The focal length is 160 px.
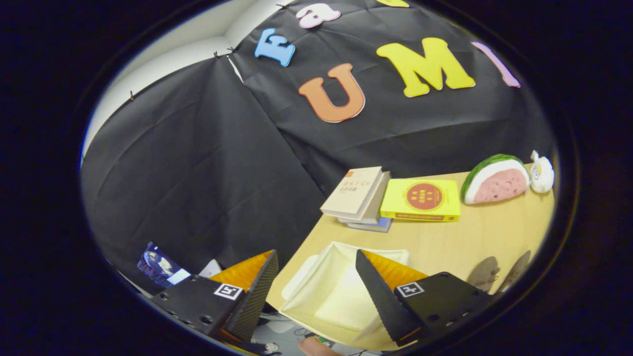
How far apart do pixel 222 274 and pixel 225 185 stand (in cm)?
92.6

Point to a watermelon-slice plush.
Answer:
[495,180]

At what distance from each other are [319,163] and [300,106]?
1.407 feet

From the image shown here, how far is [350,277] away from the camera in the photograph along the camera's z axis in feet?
1.186

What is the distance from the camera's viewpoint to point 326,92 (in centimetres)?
72.9

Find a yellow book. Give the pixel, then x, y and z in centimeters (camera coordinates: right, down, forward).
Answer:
(422,199), at (34.6, 8.0, 44.0)

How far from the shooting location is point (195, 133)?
0.786 metres

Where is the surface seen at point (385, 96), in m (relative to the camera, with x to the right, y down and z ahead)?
(0.307, -0.426, 0.588)

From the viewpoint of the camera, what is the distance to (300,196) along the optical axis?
104.5 centimetres

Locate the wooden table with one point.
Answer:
[495,232]

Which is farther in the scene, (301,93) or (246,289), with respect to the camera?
(301,93)

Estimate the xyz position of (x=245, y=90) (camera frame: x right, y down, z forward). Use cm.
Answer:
(-54.3, -75.5, 95.1)

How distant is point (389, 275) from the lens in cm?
8.4

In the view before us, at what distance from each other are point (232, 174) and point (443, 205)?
105.2 cm

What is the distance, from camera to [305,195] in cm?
106.0

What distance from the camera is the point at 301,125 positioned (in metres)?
0.915

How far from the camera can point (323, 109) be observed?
2.608ft

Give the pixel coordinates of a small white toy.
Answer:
[541,173]

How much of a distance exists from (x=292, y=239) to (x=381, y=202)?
720 mm

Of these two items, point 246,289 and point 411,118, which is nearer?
point 246,289

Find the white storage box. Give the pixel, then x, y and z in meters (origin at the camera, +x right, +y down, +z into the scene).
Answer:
[336,293], at (0.052, 0.362, 0.325)

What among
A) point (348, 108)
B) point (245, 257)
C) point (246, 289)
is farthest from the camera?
point (245, 257)
